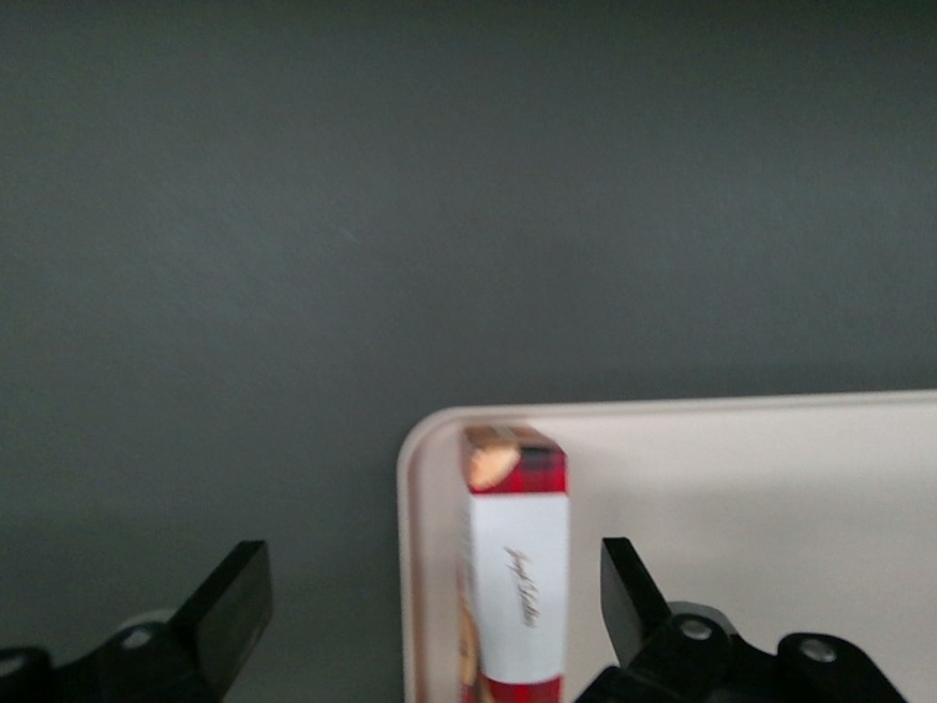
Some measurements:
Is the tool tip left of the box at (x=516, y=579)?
Yes.

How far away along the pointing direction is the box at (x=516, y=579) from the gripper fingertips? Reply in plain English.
To be level with the box at (x=516, y=579), the gripper must still advance 5.0 centimetres.

